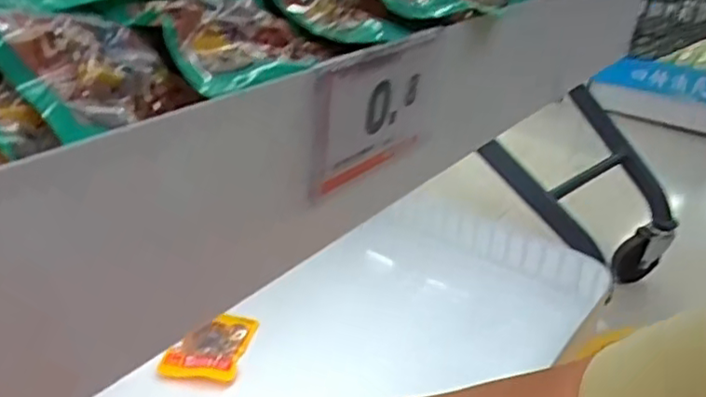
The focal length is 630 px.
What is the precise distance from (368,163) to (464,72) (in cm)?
11.3

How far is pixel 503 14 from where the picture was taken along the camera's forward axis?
0.369 m

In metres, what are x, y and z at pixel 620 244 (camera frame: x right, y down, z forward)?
(0.455, 0.078, 1.071)

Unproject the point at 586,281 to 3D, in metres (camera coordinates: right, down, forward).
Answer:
(0.302, 0.108, 0.816)

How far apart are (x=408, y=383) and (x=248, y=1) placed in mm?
705

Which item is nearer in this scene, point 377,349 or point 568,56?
point 568,56

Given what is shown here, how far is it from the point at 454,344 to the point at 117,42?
0.739 metres

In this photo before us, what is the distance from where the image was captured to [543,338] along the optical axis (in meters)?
0.880

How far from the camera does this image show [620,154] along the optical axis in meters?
1.010

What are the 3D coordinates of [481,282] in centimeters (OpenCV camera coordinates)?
(17.9, 11.7, 87.6)

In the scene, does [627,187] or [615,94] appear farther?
[615,94]

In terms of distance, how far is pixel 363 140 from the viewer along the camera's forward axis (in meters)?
0.296

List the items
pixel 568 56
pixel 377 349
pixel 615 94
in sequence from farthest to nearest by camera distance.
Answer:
pixel 615 94 → pixel 377 349 → pixel 568 56

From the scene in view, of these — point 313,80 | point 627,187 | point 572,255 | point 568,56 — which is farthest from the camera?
point 627,187

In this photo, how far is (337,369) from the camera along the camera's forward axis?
881 millimetres

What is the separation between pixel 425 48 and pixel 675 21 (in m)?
0.583

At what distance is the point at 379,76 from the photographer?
0.286 metres

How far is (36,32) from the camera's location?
0.770 ft

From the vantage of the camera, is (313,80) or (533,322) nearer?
(313,80)

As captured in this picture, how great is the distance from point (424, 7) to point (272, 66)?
11.4cm

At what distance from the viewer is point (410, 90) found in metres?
0.315

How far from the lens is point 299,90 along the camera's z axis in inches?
9.71

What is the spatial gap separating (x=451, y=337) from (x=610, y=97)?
2.831 ft
